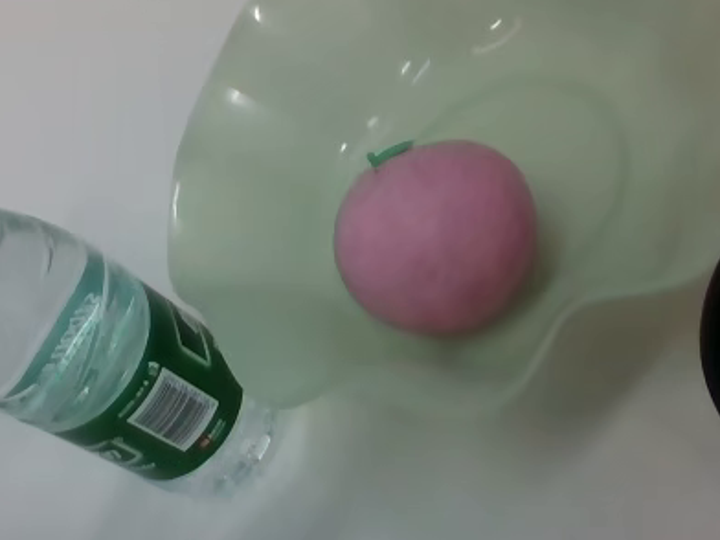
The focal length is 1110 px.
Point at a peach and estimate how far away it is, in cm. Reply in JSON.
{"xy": [434, 237], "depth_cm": 34.1}
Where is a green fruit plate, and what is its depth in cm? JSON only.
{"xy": [656, 107], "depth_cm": 37.3}
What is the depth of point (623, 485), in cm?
33.4
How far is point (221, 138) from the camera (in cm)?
42.0
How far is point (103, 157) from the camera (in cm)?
53.3
